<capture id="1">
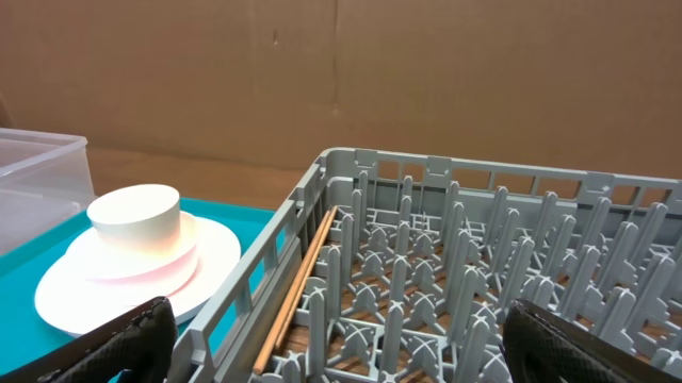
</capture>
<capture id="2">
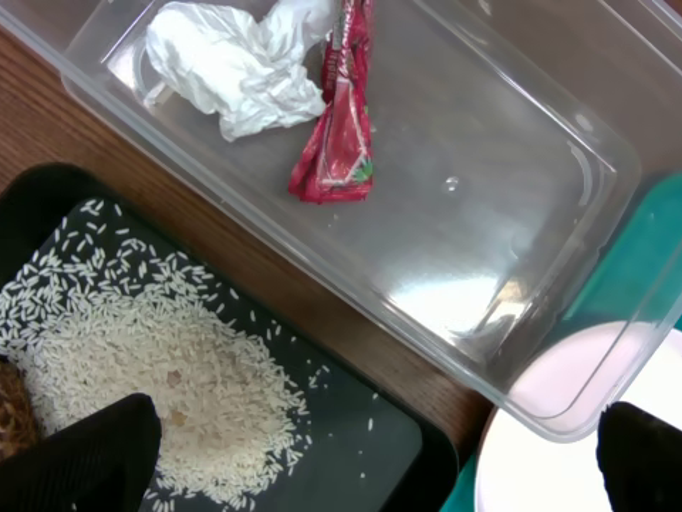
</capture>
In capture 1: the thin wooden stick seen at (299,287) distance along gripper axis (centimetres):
18
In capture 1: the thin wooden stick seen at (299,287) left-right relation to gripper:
left
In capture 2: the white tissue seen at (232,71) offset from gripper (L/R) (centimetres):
left by 7
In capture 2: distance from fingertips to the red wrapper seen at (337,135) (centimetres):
19
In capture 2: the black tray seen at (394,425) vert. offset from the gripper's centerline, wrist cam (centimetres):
down by 14
